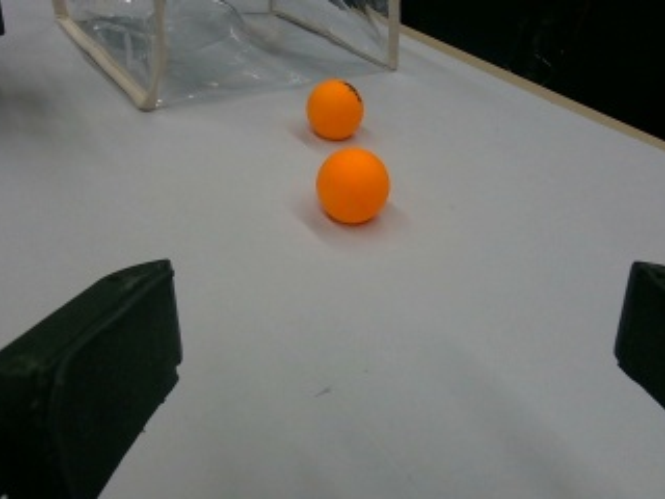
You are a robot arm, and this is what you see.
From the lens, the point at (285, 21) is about 21 inches away.
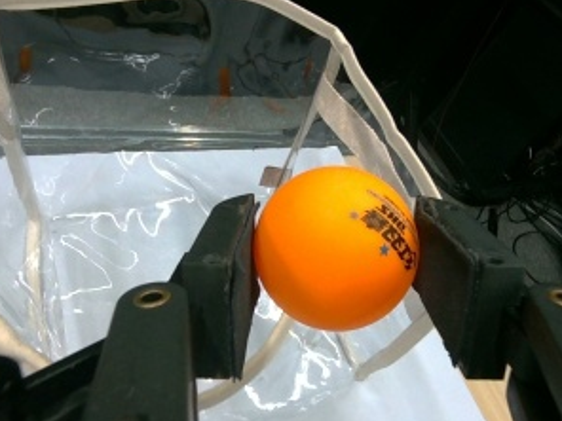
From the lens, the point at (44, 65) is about 11 inches away.
